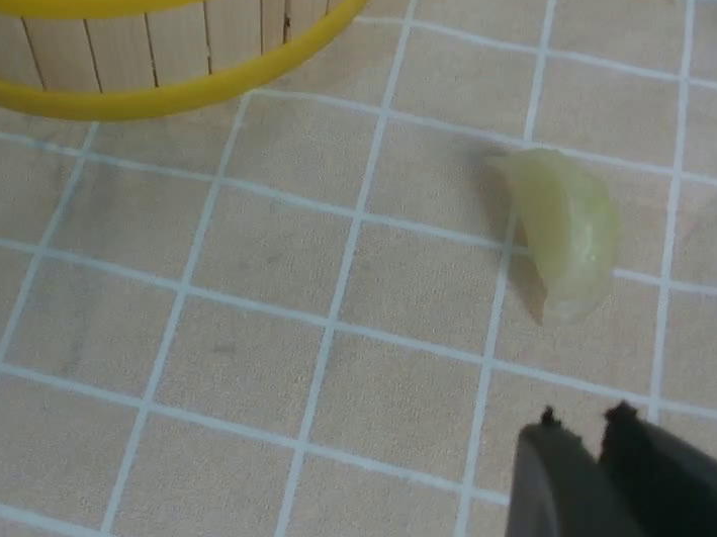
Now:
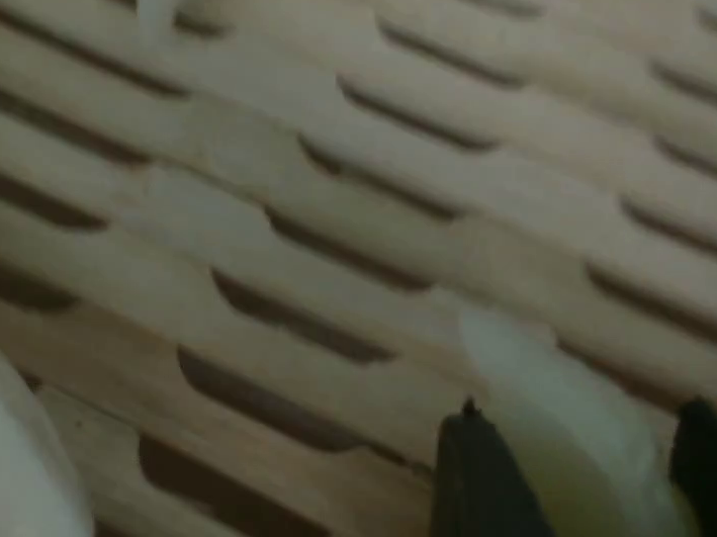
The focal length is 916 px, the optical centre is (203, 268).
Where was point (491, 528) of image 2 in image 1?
on the gripper
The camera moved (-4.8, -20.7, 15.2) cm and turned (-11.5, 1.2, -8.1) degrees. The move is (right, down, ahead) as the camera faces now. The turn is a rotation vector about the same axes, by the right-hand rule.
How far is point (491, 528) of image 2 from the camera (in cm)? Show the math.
In image 1: it moves with the camera, so can't triangulate
Depth by eye ≈ 9.2 cm
